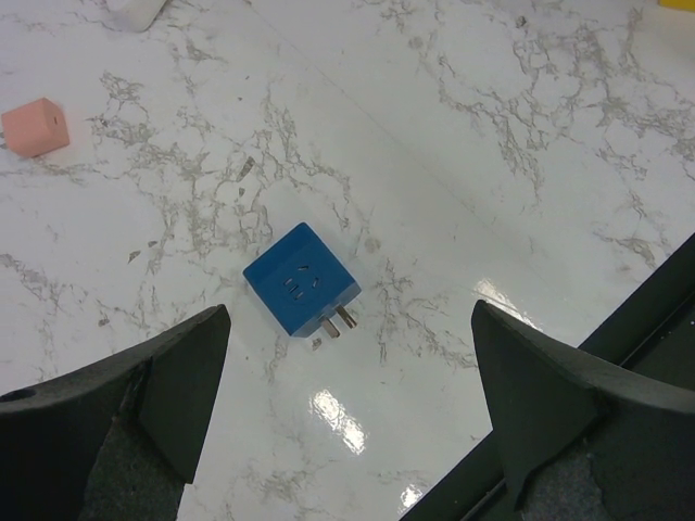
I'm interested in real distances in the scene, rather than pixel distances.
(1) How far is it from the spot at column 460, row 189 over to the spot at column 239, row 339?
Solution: around 8.8 in
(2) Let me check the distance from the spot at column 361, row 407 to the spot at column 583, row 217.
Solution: around 9.2 in
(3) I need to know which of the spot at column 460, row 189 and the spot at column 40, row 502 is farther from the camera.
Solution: the spot at column 460, row 189
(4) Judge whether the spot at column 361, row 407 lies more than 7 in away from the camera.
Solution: yes
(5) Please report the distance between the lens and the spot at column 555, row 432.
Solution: around 3.5 in
